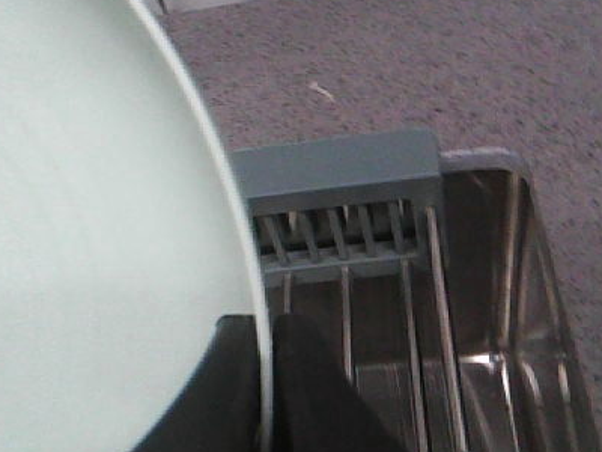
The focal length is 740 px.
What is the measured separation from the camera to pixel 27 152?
0.445 ft

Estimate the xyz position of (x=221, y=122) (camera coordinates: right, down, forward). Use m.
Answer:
(-0.050, -0.065, 0.461)

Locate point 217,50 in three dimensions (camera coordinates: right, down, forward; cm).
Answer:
(-5.9, -12.3, 50.9)

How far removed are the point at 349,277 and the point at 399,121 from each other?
0.313 ft

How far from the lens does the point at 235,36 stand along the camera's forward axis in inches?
20.27

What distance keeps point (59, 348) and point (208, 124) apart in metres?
0.056

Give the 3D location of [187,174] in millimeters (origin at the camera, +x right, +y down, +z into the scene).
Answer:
(-20, -9, 129)

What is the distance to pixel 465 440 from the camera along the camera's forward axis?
1.006 feet

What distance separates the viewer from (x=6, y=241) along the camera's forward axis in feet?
0.460

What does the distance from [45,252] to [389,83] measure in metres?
0.340

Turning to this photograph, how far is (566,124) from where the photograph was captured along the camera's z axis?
0.398 m

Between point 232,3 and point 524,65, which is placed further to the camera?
point 232,3

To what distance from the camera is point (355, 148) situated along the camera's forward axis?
412mm

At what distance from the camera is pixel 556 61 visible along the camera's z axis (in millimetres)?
430

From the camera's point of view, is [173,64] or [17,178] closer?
[173,64]

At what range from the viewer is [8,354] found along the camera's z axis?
144 millimetres

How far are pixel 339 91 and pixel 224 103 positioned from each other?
0.246 feet

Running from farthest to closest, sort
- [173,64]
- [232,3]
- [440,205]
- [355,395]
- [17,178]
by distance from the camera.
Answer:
[232,3] > [440,205] > [17,178] > [173,64] > [355,395]

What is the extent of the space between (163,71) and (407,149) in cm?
29.1

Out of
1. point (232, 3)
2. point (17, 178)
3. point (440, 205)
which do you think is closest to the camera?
point (17, 178)

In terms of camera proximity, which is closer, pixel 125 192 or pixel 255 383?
pixel 255 383

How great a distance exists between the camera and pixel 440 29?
473mm
